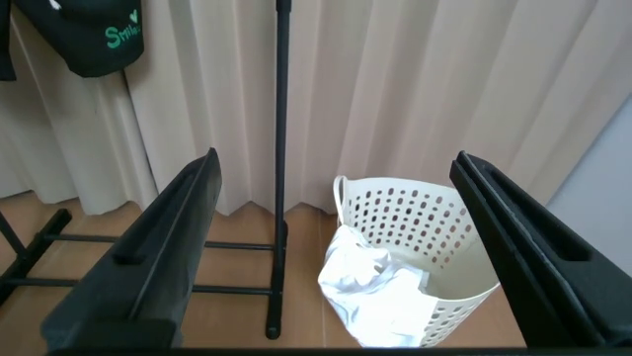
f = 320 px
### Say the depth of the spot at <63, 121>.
about 87.5cm

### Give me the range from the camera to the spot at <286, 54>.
about 58.1cm

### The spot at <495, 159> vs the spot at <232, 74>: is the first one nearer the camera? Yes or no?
no

